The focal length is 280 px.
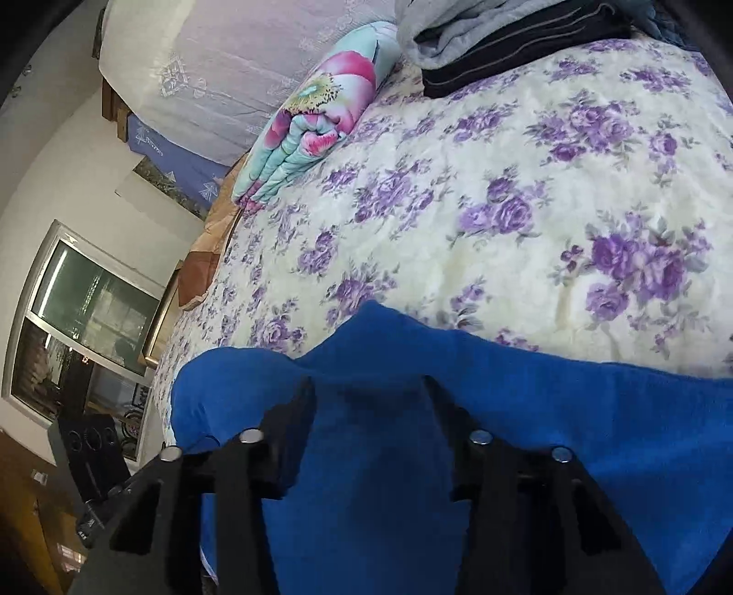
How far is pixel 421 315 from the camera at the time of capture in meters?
0.142

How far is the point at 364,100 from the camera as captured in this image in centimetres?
36.1

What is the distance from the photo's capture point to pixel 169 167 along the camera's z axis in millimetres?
1155

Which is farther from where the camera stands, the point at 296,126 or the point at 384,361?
the point at 296,126

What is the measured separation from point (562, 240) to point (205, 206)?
179.2cm

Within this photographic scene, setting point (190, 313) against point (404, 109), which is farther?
point (190, 313)

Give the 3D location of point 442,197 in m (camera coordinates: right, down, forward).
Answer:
(0.049, -0.076, 0.171)

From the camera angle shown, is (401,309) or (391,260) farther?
(391,260)

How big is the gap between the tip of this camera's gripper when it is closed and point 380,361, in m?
0.014

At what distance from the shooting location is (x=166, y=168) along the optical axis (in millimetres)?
1168

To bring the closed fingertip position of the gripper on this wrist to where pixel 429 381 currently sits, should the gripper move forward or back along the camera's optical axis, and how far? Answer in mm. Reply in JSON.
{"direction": "back", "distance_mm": 29}

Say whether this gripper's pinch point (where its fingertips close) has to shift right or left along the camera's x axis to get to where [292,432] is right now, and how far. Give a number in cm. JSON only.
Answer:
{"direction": "left", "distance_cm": 2.4}

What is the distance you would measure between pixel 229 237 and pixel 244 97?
0.517 m

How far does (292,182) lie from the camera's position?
0.458m

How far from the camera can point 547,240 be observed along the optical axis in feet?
0.346

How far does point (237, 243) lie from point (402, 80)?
18.75 inches

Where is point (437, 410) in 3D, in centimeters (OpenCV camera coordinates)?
(2.2, 3.1, 8.4)

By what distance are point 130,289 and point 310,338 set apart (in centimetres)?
177.1

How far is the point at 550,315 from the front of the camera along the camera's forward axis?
0.093 metres

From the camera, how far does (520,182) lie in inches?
5.05

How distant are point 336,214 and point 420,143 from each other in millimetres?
108

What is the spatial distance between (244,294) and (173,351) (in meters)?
0.492

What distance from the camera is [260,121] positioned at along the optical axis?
0.780 meters

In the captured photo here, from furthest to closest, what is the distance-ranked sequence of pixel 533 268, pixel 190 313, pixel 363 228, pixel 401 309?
1. pixel 190 313
2. pixel 363 228
3. pixel 401 309
4. pixel 533 268

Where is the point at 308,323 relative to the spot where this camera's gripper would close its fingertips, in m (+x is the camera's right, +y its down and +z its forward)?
(-0.048, -0.028, 0.086)

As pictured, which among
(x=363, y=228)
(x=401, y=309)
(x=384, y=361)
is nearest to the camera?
(x=384, y=361)

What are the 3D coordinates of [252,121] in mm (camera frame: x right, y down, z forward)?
(-416, -681, 775)
